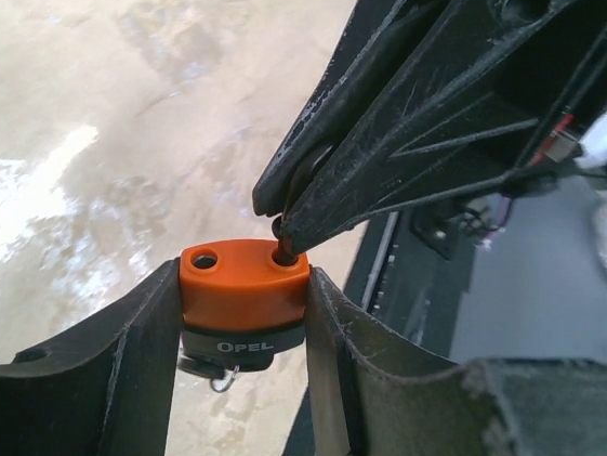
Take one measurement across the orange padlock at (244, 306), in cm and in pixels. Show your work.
Actual span ≈ 4.5 cm
Edge pixels: (244, 239), (244, 370)
Span in the image = 370 − 239 = 131 px
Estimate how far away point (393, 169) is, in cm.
11.8
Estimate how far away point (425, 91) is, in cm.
9.8
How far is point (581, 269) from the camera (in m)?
0.675
